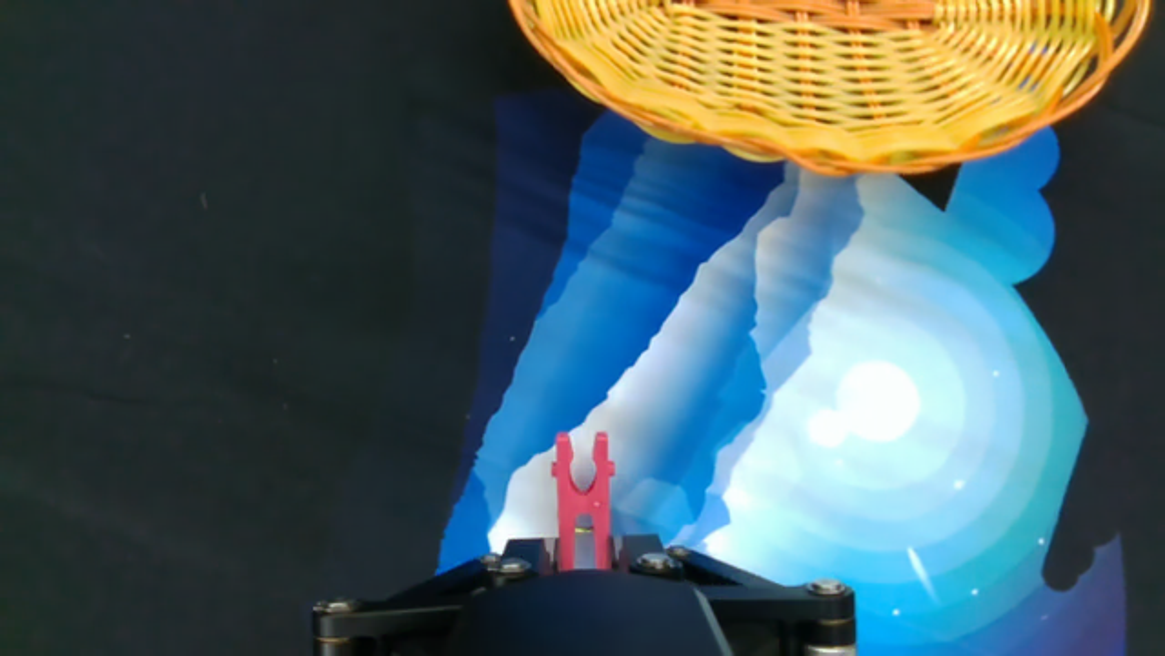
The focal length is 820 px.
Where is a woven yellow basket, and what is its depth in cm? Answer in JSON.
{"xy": [821, 82], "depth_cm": 30.3}
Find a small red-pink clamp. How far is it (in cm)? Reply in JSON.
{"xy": [583, 491], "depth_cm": 29.2}
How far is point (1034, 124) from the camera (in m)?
0.266
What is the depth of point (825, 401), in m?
0.301
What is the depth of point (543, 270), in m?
0.304
